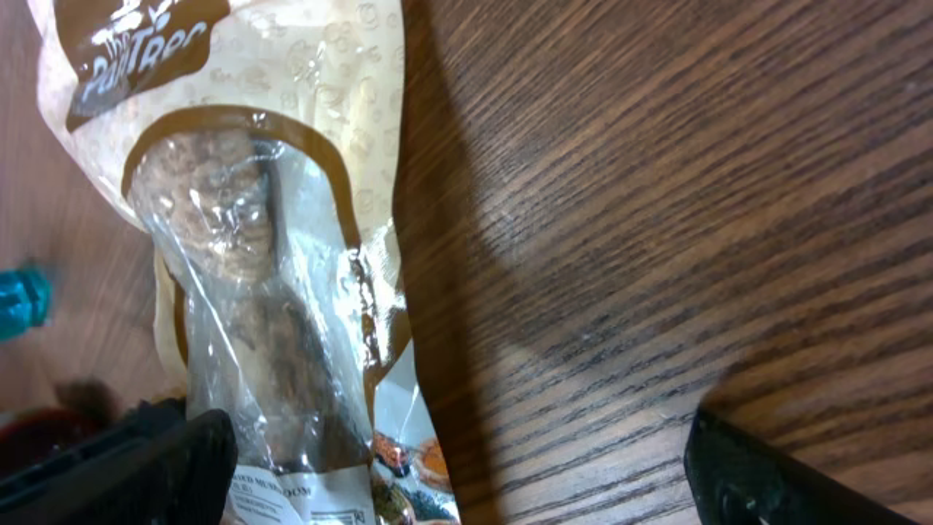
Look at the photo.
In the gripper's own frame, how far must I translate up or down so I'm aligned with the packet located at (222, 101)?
The gripper's vertical error to the packet located at (222, 101), expressed in its own frame, is 59 millimetres up.
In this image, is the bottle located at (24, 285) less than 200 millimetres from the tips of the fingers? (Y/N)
N
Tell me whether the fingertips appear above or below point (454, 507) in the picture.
In the picture, the fingertips are above point (454, 507).
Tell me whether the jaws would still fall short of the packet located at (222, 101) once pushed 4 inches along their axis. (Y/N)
N
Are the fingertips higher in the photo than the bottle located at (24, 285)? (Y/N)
N.
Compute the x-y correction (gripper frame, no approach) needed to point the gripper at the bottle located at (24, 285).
To line the gripper up with the bottle located at (24, 285) in its own frame, it should move 261 millimetres left and 57 millimetres down.
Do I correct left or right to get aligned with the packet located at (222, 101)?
With respect to the fingers, the packet located at (222, 101) is located on the left.
